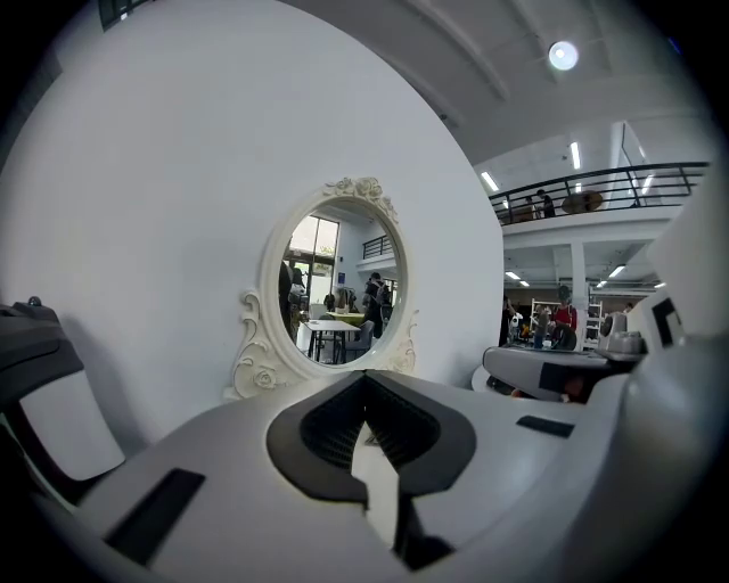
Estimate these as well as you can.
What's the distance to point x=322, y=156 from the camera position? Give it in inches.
That's 18 inches.
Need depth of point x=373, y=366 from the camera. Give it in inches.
I'd estimate 22 inches.
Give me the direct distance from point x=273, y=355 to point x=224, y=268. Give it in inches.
That's roughly 10 inches.
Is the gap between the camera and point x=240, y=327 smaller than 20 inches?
Yes
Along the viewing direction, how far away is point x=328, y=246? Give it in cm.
51 centimetres from the camera.
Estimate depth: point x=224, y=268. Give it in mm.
Looks like 341 millimetres.
